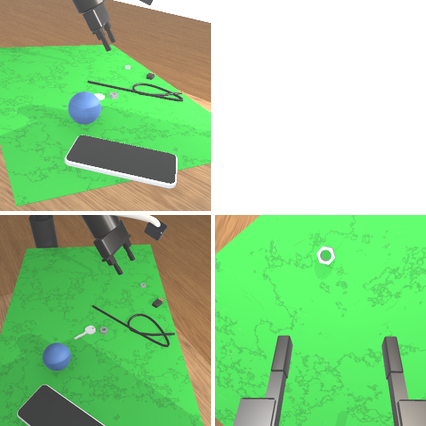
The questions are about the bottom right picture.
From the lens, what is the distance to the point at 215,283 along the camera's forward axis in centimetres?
19.5

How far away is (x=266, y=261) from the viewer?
0.179 m

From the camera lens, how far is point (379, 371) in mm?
202

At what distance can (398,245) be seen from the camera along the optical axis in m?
0.157

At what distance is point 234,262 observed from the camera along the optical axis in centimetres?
18.4

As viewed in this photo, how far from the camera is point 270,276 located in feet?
0.603

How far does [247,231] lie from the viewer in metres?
0.172

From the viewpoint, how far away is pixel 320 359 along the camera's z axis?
0.682ft

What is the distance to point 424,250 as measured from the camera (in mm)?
155
